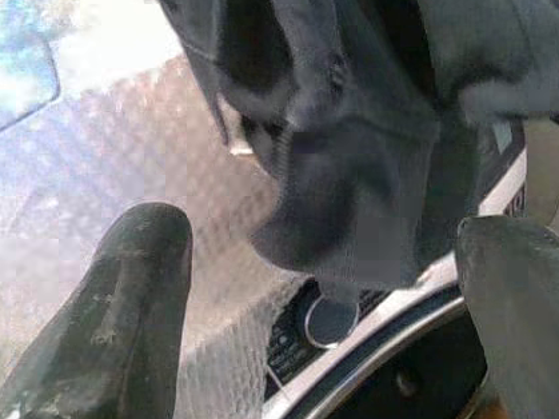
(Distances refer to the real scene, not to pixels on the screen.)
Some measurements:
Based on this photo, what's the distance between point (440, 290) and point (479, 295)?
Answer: roughly 42.5 cm
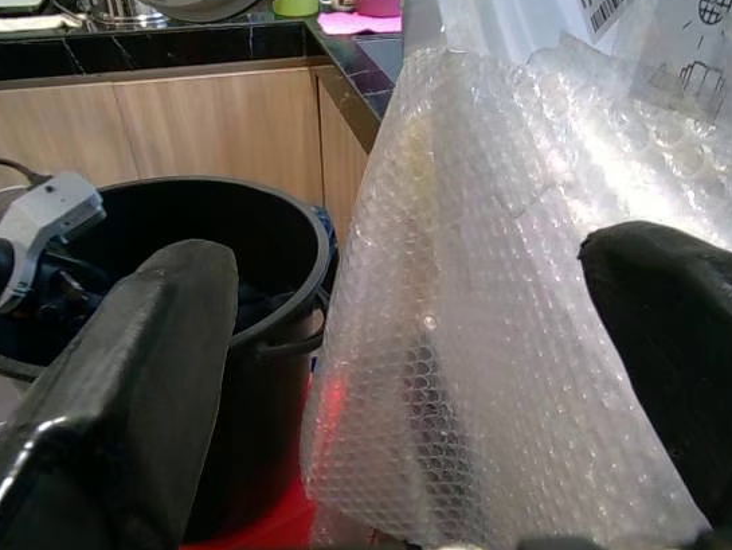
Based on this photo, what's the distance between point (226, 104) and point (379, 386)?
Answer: roughly 106.8 cm
